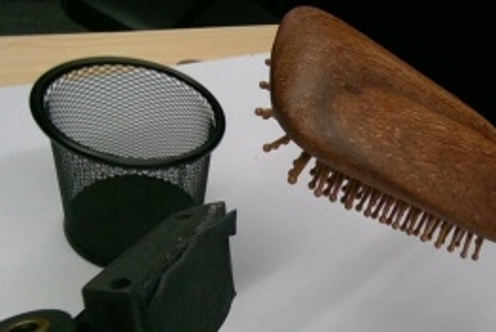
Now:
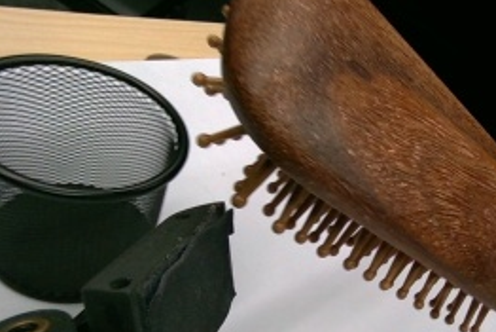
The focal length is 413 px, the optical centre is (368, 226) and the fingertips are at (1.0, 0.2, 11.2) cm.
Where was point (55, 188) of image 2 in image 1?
[118, 159]
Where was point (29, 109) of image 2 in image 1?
[96, 99]
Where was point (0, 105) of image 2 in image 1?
[76, 97]
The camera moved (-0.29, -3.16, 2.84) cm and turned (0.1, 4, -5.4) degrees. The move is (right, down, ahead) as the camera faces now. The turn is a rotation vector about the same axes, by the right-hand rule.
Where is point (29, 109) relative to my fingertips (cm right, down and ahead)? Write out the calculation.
In image 1: (96, 99)
Lens distortion: small
Without the rotation = (96, 99) rotated by (-0.1, -4, 5.4) degrees = (67, 66)
Disparity in y = 66 - 109 = -43 px
Pixels from centre = 66 - 226 = -160 px
Depth = (focal length * move down - pixels from centre * move ahead) / disparity = (413 * (-3.16) - (-160) * 2.84) / (-43) = (-1305.08 - (-454.4)) / (-43) = -850.68 / (-43) = 19.8 cm
Right of the camera ≈ -16.5 cm
Down from the camera ≈ -5.7 cm
Offset = (right, down, depth) - fingertips = (-16.5, -5.7, 19.8) - (1.0, 0.2, 11.2) = (-17.5, -5.9, 8.6) cm
Between the fingers? no
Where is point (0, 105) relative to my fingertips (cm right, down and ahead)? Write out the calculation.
In image 1: (76, 97)
Lens distortion: small
Without the rotation = (76, 97) rotated by (-0.1, -4, 5.4) degrees = (45, 61)
Disparity in x = 45 - 0 = 45 px
Pixels from centre = 45 - 368 = -323 px
Depth = (focal length * move right - pixels from centre * move ahead) / disparity = (413 * (-0.29) - (-323) * 2.84) / 45 = (-119.77 - (-917.32)) / 45 = 797.55 / 45 = 17.7 cm
Right of the camera ≈ -16.0 cm
Down from the camera ≈ -5.2 cm
Offset = (right, down, depth) - fingertips = (-16.0, -5.2, 17.7) - (1.0, 0.2, 11.2) = (-17.0, -5.4, 6.5) cm
Between the fingers? no
